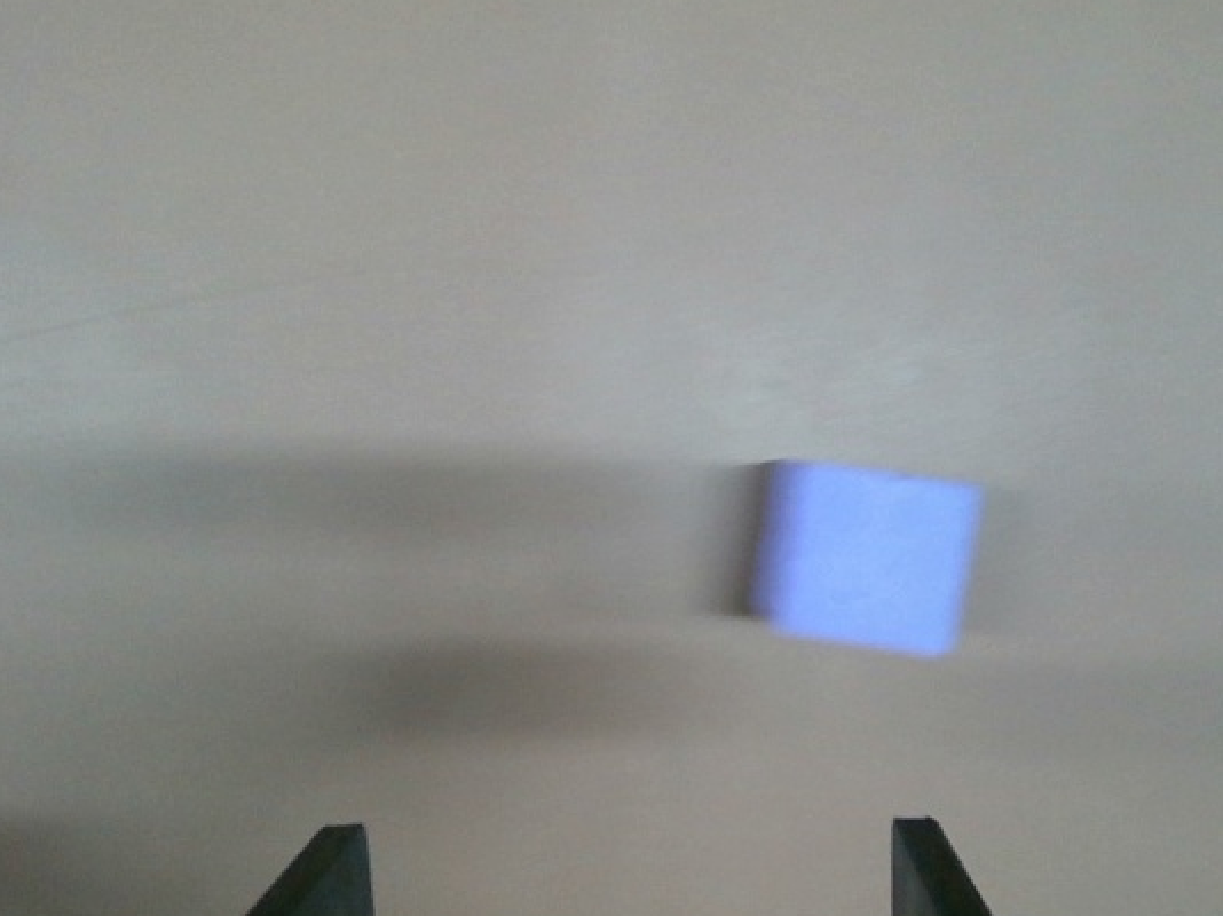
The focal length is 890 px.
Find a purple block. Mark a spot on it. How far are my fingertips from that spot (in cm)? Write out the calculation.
Where the fingertips would meet: at (634, 832), depth ≈ 16.4 cm
Purple block: at (862, 546), depth ≈ 29.6 cm
Forward = object depth - fingertip depth = 29.6 - 16.4 = 13.2 cm
Right of the fingertips ≈ 6.7 cm
Down from the fingertips ≈ -4.8 cm
Straight-line distance = √(forward² + right² + down²) = √(13.2² + 6.7² + (-4.8)²) = 15.6 cm
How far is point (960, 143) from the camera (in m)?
0.344
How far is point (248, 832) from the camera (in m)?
0.344
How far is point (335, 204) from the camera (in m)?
0.330
